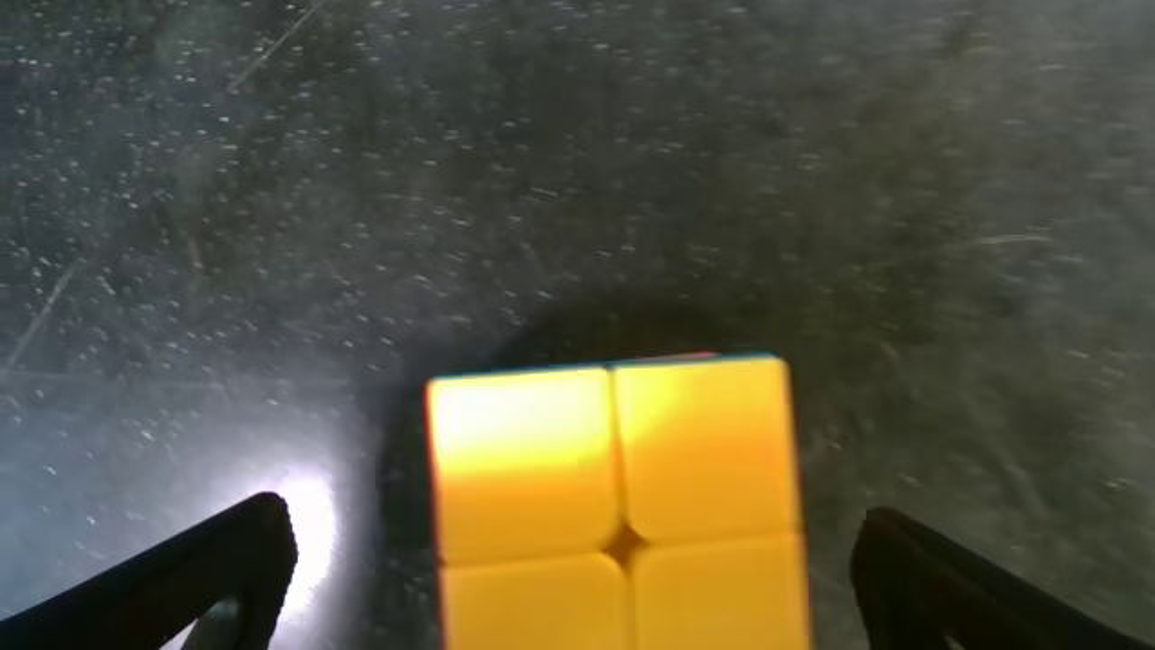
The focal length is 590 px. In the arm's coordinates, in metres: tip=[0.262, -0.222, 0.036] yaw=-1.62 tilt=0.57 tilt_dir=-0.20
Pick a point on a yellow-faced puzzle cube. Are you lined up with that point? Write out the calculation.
Yellow-faced puzzle cube: pixel (614, 488)
Going straight down, the gripper lands at: (576, 512)
Offset right in the image ≈ 0.004 m
Offset up in the image ≈ 0.006 m
Image right, in the arm's axes = (cos(yaw), sin(yaw)) = (cos(-1.62), sin(-1.62)) = (-0.049, -0.999)
Image up, in the arm's axes = (-sin(yaw), cos(yaw)) = (0.999, -0.049)
Move = offset right * image right + offset up * image up = 0.004 * (-0.049, -0.999) + 0.006 * (0.999, -0.049) = (0.006, -0.004) m
Goal = tip + move = (0.262, -0.222) + (0.006, -0.004) = (0.268, -0.226) m
Distance to move = sqrt(0.006^2 + (-0.004)^2) = 0.007 m
Lined up (within 0.02 m)? 0.007 < 0.02, so yes
